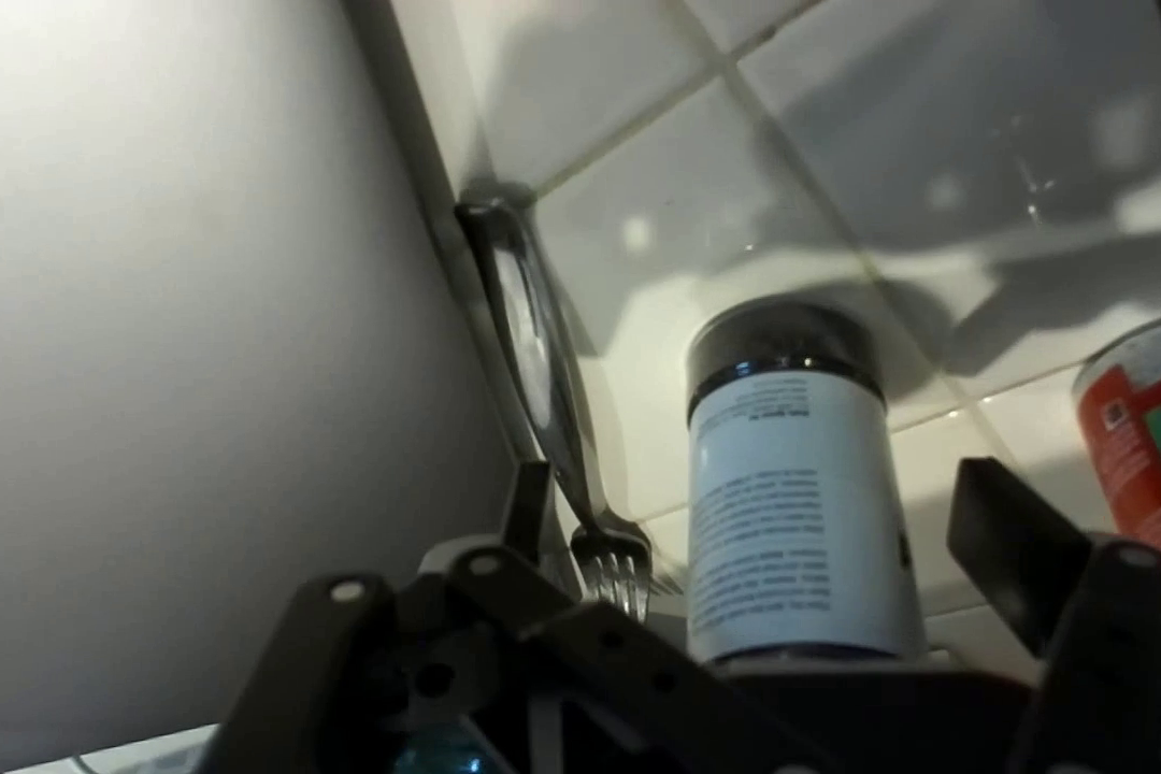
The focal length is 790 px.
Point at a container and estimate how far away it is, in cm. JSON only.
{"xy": [800, 557], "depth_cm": 14.3}
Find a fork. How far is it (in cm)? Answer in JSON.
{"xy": [613, 552], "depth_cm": 26.2}
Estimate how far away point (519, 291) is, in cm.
17.9
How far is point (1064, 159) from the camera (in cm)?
14.9
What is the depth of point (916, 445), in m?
0.222
